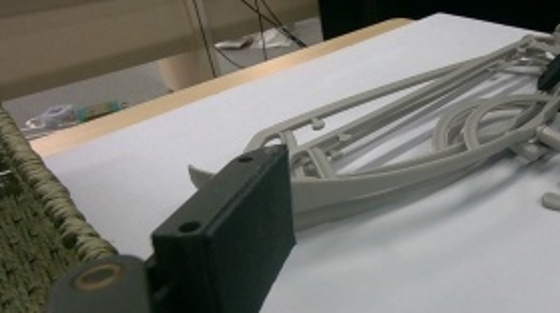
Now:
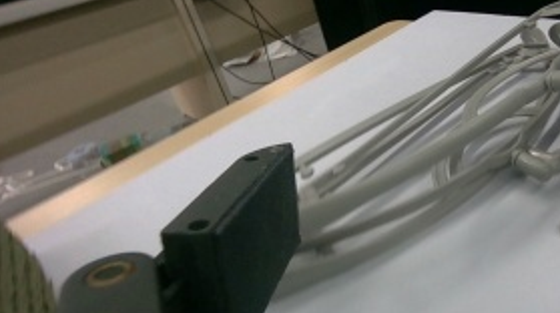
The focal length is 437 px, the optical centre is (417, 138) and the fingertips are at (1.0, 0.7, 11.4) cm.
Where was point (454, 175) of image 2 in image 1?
[451, 147]
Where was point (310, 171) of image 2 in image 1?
[320, 124]
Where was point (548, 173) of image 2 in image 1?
[538, 156]
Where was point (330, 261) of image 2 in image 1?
[329, 208]
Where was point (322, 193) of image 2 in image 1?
[327, 151]
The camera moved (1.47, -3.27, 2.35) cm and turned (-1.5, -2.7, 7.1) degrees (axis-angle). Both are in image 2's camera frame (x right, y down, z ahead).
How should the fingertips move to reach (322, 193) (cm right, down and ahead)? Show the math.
In image 1: (327, 151)
Lens distortion: small
With the camera's turn undone = (327, 151) rotated by (1.5, 2.7, -7.1) degrees = (350, 149)
Parallax in y = 149 - 193 = -44 px
Pixels from centre = 149 - 138 = 11 px
Depth = (focal length × move down - pixels from centre × move ahead) / parallax = (437 × (-3.27) - 11 × 2.35) / (-44) = (-1428.99 - 25.85) / (-44) = -1454.84 / (-44) = 33.1 cm
Right of the camera = (x - centre x) × depth / focal length = (322 - 417) × 33.1 / 437 = -7.2 cm
Down from the camera = (y - centre y) × depth / focal length = (193 - 138) × 33.1 / 437 = 4.2 cm
Offset = (right, down, depth) - fingertips = (-7.2, 4.2, 33.1) - (1.0, 0.7, 11.4) = (-8.2, 3.5, 21.7) cm
Would the fingertips close on that exact spot? no
